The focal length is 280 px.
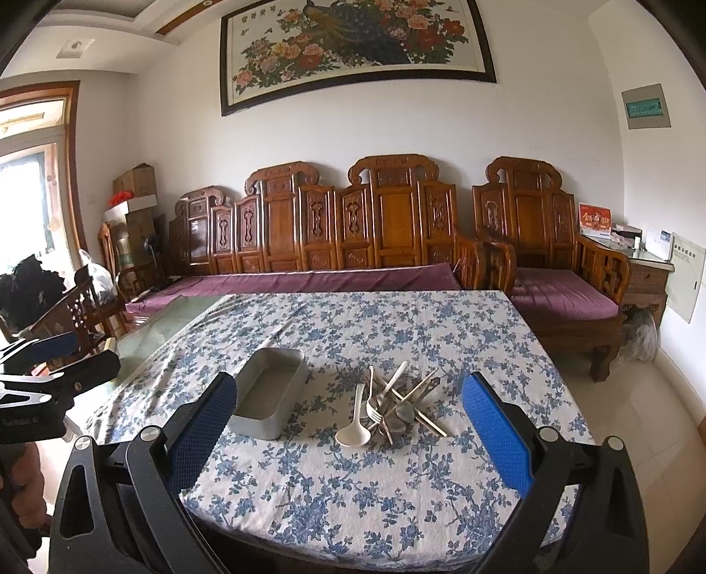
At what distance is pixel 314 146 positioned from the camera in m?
1.556

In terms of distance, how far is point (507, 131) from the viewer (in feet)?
4.195

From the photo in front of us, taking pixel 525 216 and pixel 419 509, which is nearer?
pixel 419 509

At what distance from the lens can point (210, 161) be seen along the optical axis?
5.567 feet

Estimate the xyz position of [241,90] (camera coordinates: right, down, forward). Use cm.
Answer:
(-76.0, -138.1, 145.2)

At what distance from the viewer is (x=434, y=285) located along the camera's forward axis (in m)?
1.252

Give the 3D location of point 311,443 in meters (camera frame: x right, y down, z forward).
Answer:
(-0.068, 0.258, 0.401)

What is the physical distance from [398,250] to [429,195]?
0.367 meters

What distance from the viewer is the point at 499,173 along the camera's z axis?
1364 millimetres

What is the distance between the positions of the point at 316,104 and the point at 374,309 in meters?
1.390

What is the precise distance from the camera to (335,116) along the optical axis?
1.464 meters

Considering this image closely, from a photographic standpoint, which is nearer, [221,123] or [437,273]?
[437,273]

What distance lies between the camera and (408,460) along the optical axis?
1.162 ft

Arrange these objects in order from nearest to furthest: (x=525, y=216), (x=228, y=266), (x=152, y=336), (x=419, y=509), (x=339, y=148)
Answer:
(x=419, y=509)
(x=152, y=336)
(x=525, y=216)
(x=339, y=148)
(x=228, y=266)

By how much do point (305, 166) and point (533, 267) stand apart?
1.491 metres

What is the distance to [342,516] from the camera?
0.898 feet

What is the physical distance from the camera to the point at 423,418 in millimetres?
428

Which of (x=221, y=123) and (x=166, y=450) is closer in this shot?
(x=166, y=450)

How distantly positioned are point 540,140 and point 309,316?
1684 mm

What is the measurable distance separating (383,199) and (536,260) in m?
0.979

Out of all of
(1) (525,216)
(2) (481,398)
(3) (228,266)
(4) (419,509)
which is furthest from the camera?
(3) (228,266)

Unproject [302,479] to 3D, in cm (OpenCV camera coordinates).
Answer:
(-7.5, 28.5, 33.4)

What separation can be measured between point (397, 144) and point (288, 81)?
837 mm
